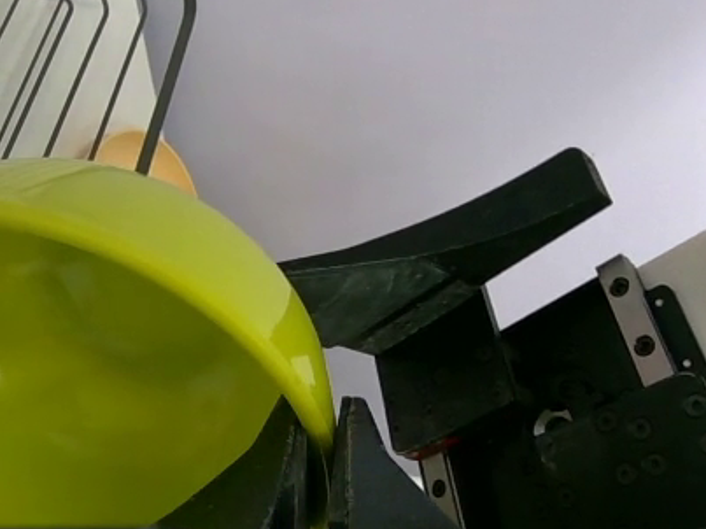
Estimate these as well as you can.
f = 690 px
Q1. I wonder if the point at x=319, y=409 is further away from the camera than the point at x=403, y=379. (yes/no)
A1. No.

Q2. So how far is the point at x=552, y=23 from the point at x=454, y=284 in cm? No need to be exact. Write numbers in words.
A2. Forty-six centimetres.

Q3. Is the point at x=27, y=435 set back farther from the camera than the point at x=552, y=23? (yes/no)
A3. No.

Q4. What's the camera depth reading for the point at x=454, y=284 in cm? No need to be exact. Write numbers in words.
A4. Twenty-two centimetres.

Q5. If I'm looking through this camera, how far away is the point at x=156, y=344 in cm? No need to be exact. Write numbers in words.
A5. Seventeen centimetres.

Q6. how about the point at x=596, y=356, is it farther than 10 centimetres from the camera
(yes/no)
A6. Yes.

